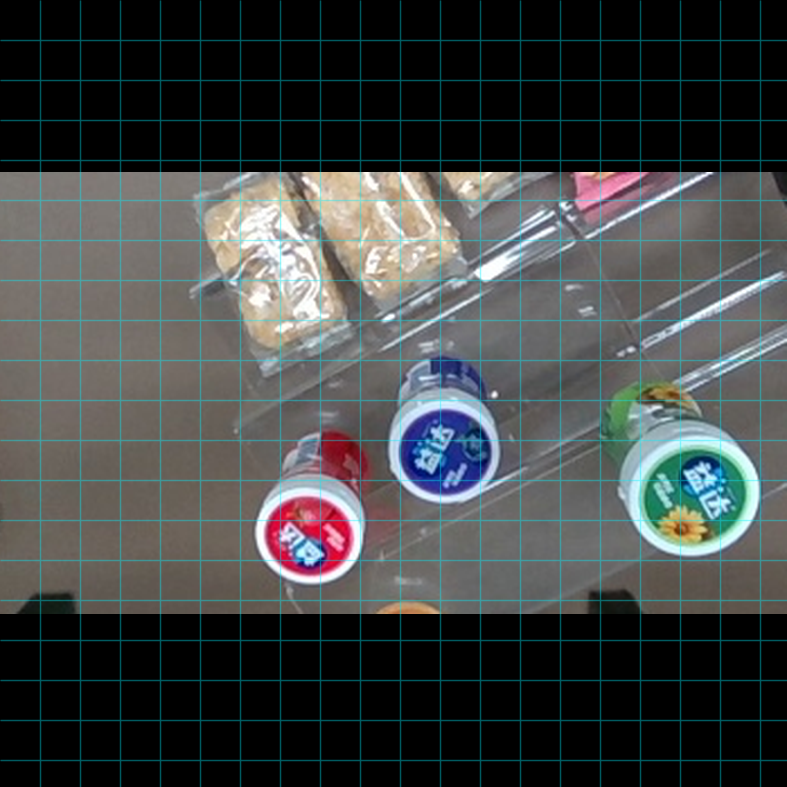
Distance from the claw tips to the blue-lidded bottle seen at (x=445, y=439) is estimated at 10.9 inches.
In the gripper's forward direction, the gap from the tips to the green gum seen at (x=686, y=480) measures 7.9 inches.
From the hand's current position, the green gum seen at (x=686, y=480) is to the right.
